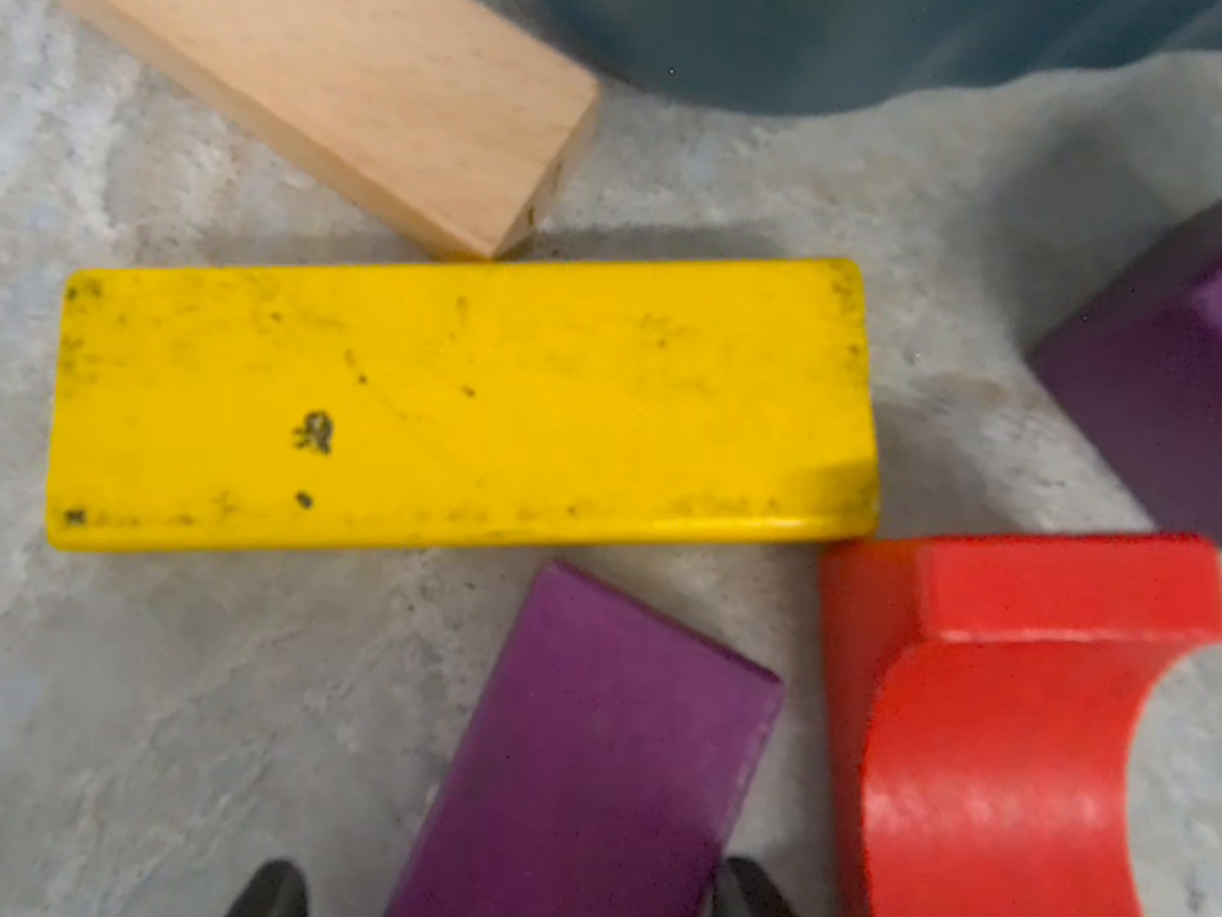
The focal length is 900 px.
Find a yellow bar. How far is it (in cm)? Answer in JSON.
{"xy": [419, 405], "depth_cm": 9.7}
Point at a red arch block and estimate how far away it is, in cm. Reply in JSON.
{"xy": [998, 649], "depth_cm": 8.4}
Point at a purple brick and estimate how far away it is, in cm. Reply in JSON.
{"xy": [544, 905], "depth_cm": 9.3}
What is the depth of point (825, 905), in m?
0.102
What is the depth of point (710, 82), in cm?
10.5
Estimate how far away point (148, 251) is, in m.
0.116
